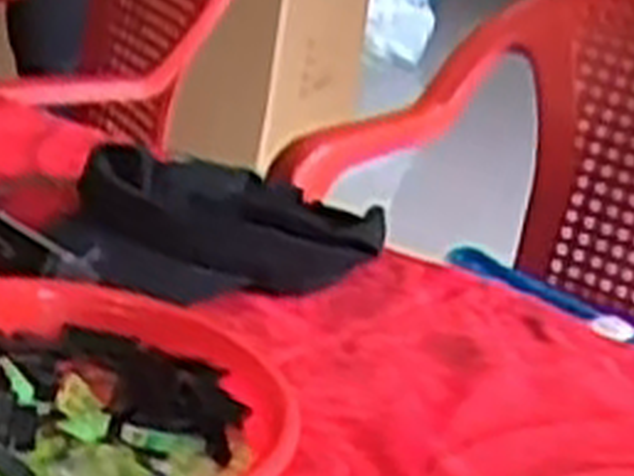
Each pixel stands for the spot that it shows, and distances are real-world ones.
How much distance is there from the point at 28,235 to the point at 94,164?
9.7 centimetres

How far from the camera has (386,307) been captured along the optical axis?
2.987 feet

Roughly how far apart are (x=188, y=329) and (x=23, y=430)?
0.539ft

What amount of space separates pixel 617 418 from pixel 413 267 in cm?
18.1

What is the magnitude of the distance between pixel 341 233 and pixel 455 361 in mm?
120

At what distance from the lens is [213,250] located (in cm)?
88.6

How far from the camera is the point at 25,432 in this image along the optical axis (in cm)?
62.9

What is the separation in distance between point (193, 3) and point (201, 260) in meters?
0.51

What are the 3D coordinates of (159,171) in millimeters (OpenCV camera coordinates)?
(-98, -42, 928)

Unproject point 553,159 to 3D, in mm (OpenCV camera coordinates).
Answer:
(243, -80, 1572)

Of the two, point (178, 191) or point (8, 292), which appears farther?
point (178, 191)

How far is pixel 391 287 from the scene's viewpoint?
926 mm

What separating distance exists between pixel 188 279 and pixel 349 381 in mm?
124

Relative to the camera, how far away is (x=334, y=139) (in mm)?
1337

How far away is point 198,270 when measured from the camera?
2.878 feet

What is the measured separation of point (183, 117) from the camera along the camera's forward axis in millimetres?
2311

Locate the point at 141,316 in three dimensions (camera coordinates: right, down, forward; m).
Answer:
(-0.094, 0.042, 0.793)

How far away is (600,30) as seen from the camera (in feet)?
4.38

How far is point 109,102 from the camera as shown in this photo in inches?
53.62

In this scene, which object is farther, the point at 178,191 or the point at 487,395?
the point at 178,191
